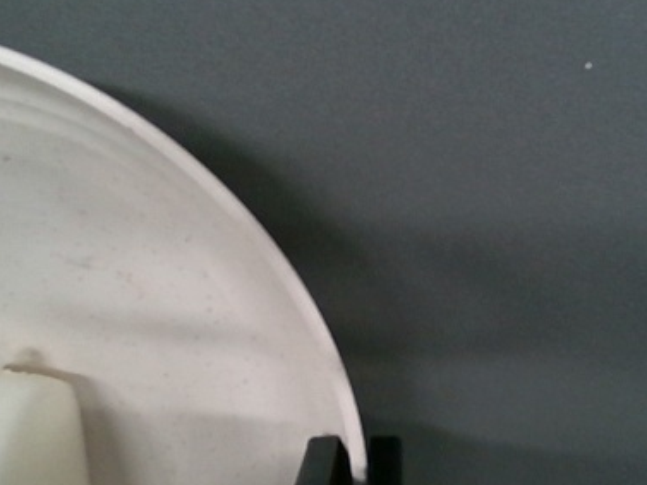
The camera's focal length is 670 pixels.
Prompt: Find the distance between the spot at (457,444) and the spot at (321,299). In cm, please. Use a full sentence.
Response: The vector from the spot at (457,444) to the spot at (321,299) has a length of 5.4 cm.

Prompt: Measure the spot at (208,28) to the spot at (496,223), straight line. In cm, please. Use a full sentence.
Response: The spot at (208,28) and the spot at (496,223) sit about 7.9 cm from each other.

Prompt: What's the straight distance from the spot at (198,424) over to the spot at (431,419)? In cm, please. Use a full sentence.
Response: The actual distance between the spot at (198,424) and the spot at (431,419) is close to 6.3 cm.

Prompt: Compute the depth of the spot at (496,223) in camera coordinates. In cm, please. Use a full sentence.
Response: The camera is separated from the spot at (496,223) by 15.5 cm.

